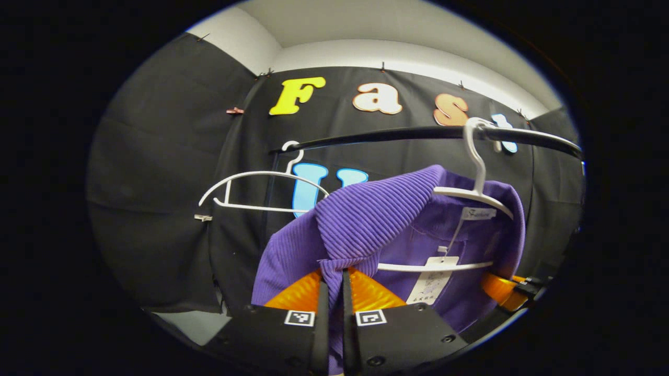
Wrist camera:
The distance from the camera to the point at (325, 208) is 11.7 centimetres.
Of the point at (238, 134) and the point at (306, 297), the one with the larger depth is the point at (238, 134).
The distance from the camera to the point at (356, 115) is 66.4 centimetres.
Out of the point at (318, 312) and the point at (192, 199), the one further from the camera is the point at (192, 199).
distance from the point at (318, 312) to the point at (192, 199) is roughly 96.3 centimetres
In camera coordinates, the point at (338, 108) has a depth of 67.7 centimetres.
